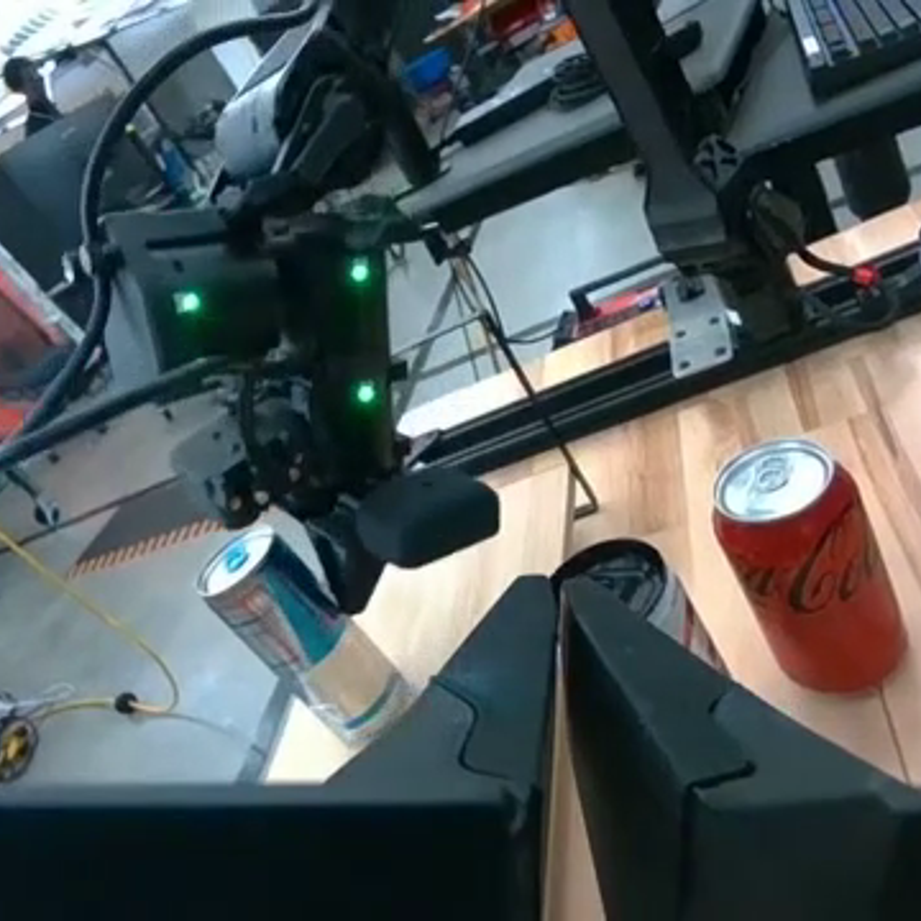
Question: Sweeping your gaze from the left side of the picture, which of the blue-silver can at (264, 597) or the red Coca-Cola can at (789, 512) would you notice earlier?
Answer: The blue-silver can.

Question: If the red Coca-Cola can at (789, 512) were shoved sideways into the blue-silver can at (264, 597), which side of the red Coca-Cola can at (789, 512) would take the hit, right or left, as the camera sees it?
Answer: Left.

